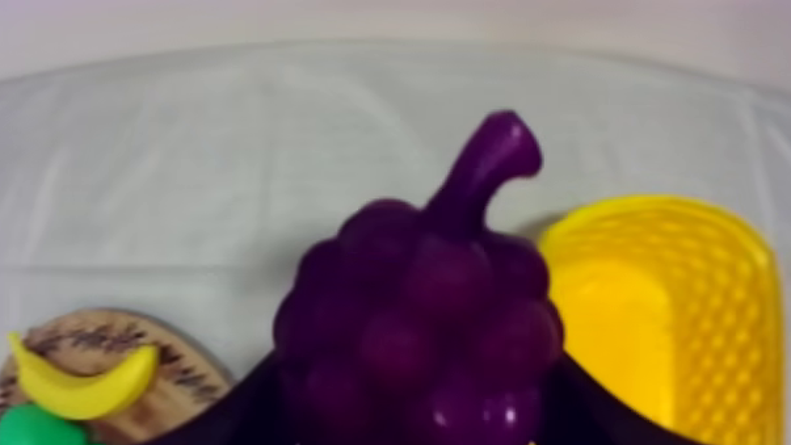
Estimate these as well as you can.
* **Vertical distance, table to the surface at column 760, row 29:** 62 mm
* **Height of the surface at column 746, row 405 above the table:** 70 mm
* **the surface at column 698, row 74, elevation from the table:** 0 mm
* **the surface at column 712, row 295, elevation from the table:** 43 mm
